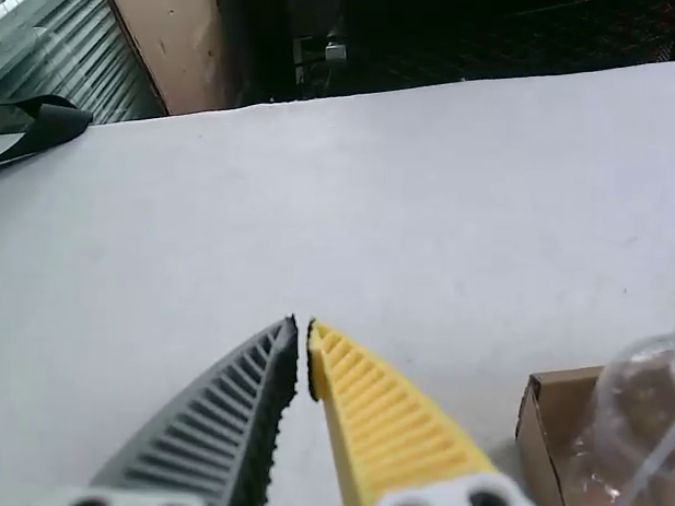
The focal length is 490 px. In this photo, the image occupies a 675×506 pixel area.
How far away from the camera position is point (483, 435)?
0.214 meters

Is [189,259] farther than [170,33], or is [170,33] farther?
[170,33]

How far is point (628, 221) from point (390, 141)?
0.561ft

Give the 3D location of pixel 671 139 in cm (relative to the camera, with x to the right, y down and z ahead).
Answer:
(20.9, -7.1, 31.2)

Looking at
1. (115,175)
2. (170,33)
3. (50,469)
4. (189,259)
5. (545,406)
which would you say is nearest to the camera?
(545,406)

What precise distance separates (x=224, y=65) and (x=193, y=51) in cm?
18.0

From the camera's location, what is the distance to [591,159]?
31.7cm

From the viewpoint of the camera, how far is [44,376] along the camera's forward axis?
284mm

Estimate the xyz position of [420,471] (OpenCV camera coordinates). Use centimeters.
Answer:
(1.4, 3.7, 8.4)

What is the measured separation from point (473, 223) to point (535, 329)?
81 millimetres

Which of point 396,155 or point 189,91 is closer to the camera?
point 396,155

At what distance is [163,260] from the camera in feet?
1.096

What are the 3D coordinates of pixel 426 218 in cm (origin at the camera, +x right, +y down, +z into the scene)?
(5.6, -2.2, 31.2)

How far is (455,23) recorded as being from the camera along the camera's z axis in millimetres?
635

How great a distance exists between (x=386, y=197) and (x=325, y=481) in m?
0.186

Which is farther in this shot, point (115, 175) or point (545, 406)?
point (115, 175)

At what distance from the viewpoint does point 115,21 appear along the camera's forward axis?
94.0cm

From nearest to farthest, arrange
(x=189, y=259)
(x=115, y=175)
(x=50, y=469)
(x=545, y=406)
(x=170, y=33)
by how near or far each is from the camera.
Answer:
(x=545, y=406) < (x=50, y=469) < (x=189, y=259) < (x=115, y=175) < (x=170, y=33)

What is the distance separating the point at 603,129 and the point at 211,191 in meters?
0.280

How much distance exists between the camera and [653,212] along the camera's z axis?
277mm

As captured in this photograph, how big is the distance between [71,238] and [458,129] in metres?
0.301

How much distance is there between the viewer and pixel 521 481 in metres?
0.198

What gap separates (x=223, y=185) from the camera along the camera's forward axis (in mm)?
382
